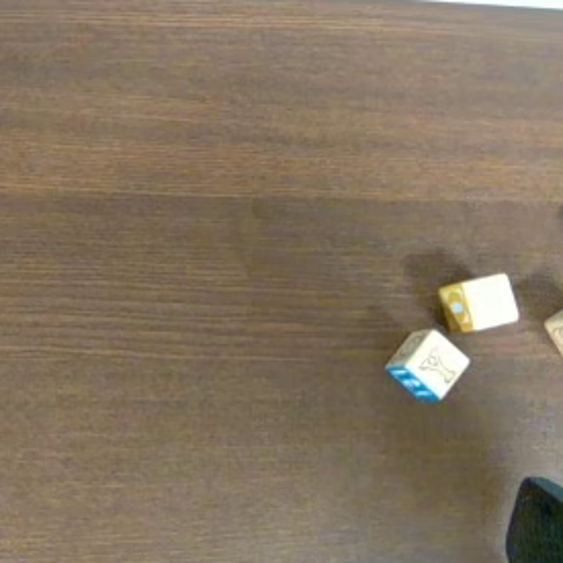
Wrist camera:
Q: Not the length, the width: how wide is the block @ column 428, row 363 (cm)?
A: 3.6 centimeters
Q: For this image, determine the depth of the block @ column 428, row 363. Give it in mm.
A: 393 millimeters
